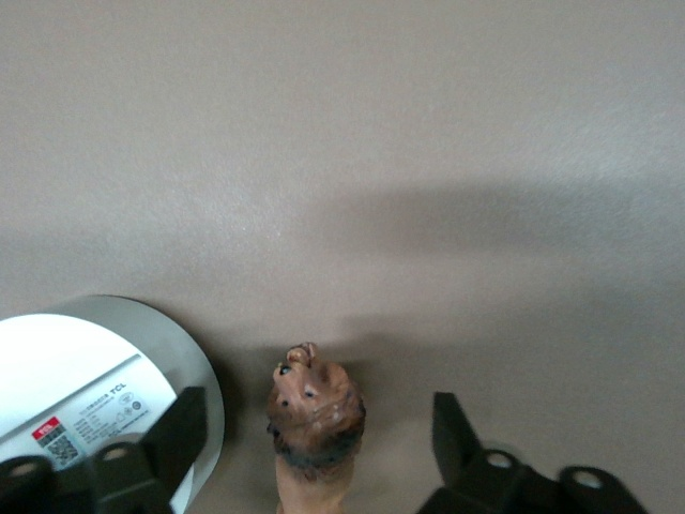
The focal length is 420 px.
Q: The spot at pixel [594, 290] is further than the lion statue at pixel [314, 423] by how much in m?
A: 0.058 metres.
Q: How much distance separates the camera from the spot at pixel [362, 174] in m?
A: 0.185 metres.
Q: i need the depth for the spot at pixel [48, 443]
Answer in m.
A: 0.181 metres.
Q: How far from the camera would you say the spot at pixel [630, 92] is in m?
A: 0.176 metres.
